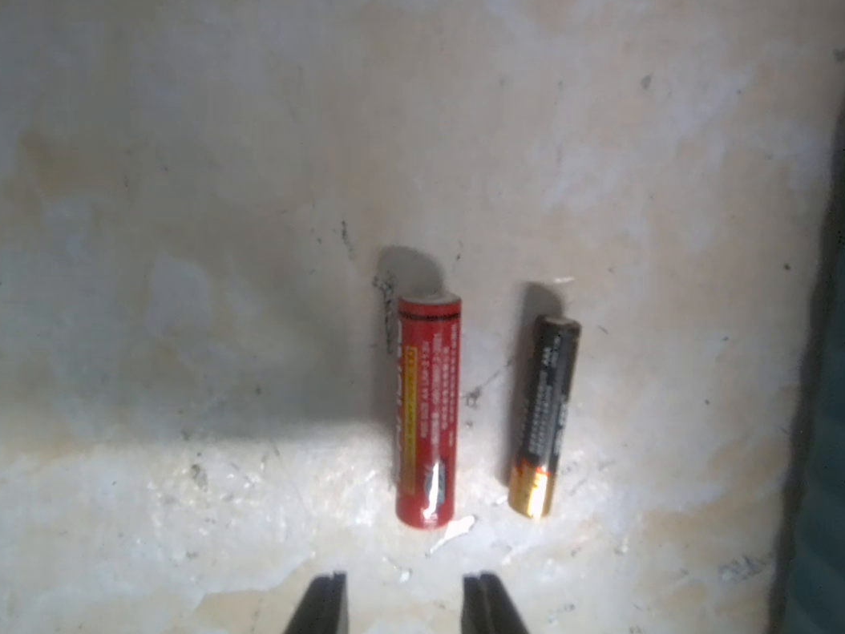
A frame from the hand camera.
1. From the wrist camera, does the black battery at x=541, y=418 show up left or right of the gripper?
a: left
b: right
b
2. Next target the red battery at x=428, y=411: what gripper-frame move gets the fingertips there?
Right by 0.1 in, up by 0.7 in and forward by 1.1 in.
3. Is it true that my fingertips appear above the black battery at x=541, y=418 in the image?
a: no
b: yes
a
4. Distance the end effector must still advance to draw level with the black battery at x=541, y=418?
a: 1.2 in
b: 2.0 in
a
